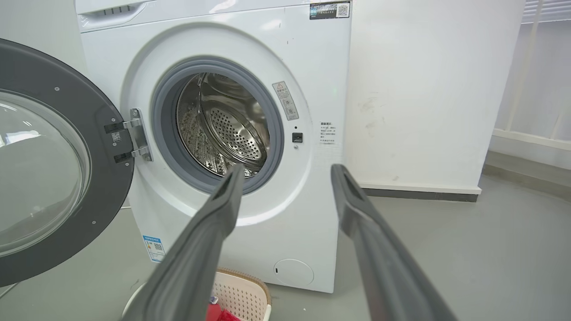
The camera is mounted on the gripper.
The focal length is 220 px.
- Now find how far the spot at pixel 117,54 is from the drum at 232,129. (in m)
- 0.478 m.
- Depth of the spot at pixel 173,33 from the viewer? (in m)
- 0.451 m.
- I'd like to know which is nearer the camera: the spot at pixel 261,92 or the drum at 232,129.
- The spot at pixel 261,92.
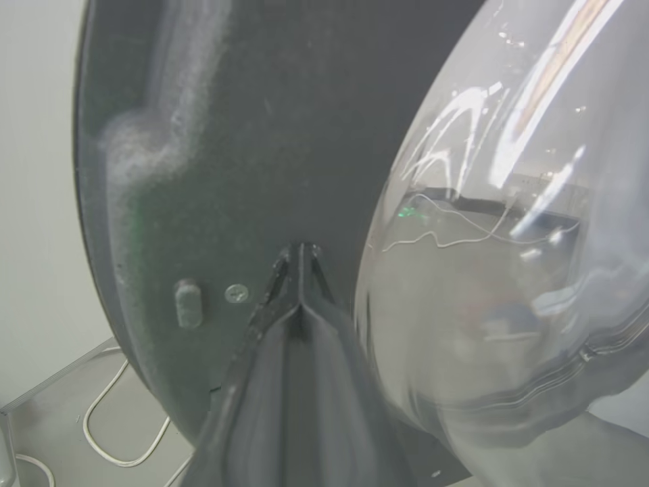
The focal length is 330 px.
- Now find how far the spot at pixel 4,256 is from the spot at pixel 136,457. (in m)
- 0.506 m.
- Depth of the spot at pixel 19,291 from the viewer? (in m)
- 0.598 m.
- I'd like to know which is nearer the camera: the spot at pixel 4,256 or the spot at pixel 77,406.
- The spot at pixel 4,256.
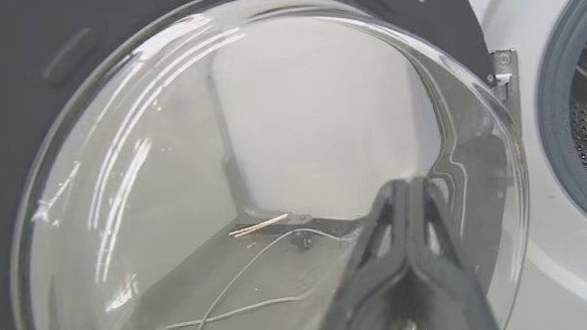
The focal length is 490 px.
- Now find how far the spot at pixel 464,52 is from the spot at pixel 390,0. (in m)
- 0.090 m.
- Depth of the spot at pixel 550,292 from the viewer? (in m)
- 0.497 m.
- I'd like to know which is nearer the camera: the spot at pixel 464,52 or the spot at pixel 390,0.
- The spot at pixel 390,0.
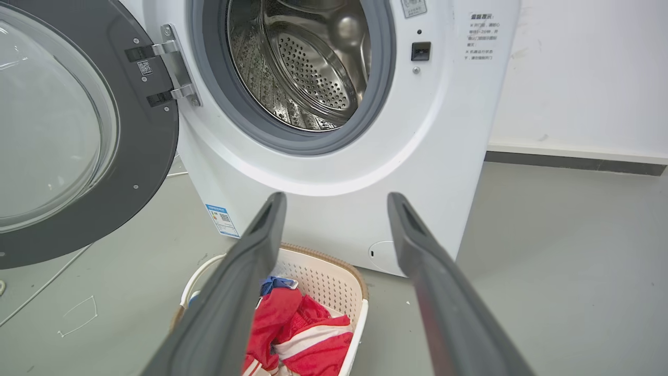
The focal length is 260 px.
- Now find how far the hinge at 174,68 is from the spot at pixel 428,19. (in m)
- 0.422 m.
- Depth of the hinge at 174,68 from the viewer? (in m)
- 0.454 m.
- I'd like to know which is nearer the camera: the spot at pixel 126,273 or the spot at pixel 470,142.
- The spot at pixel 470,142.
